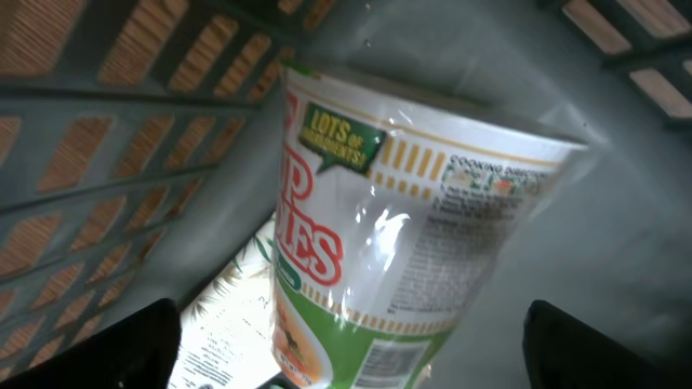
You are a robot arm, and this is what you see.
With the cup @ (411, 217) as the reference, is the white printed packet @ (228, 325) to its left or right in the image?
left
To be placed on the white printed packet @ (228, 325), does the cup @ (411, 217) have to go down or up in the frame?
down
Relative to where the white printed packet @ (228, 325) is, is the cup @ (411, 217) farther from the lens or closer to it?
closer
